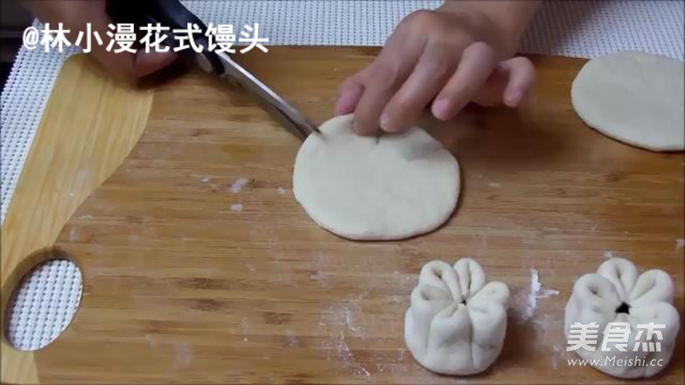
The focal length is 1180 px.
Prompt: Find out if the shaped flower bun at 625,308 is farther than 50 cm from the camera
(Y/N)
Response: Y.

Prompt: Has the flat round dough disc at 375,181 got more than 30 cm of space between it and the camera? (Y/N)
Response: Y.

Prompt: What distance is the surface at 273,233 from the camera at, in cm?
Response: 67.0

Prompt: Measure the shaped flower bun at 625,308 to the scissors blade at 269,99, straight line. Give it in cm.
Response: 24.3

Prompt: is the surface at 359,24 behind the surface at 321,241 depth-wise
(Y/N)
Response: Y.

